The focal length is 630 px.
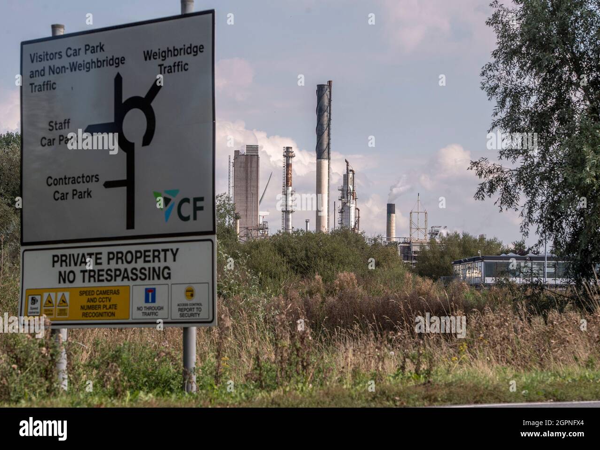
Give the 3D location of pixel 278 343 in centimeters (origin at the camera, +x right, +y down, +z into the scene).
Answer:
(-27, 148, 780)

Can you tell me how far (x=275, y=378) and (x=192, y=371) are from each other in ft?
4.34

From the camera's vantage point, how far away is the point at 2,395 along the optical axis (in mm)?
6602

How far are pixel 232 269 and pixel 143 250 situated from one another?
12.6 metres

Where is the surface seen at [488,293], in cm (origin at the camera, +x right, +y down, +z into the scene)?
(754, 273, 2507)

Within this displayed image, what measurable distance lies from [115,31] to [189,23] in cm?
103

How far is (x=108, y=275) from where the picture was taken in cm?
721

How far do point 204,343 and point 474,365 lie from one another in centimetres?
491

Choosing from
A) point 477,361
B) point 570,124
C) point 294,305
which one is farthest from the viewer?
point 294,305

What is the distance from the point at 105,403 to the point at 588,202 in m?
16.8

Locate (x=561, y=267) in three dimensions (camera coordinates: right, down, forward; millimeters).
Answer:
(10535, 1716, 25191)

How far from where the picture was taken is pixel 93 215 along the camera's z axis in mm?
7374

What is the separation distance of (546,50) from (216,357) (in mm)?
17677

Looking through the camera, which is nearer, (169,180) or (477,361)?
(169,180)

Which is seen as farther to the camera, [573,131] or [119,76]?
[573,131]

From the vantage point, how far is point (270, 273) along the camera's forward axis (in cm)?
4760

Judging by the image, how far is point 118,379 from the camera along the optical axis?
278 inches

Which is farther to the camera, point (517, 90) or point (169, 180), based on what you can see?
point (517, 90)

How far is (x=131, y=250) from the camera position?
712 cm

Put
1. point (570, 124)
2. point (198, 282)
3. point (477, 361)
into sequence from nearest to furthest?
point (198, 282) < point (477, 361) < point (570, 124)

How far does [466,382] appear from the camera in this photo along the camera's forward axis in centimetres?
771

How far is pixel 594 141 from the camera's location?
62.3 ft

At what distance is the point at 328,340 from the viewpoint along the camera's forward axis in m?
20.1
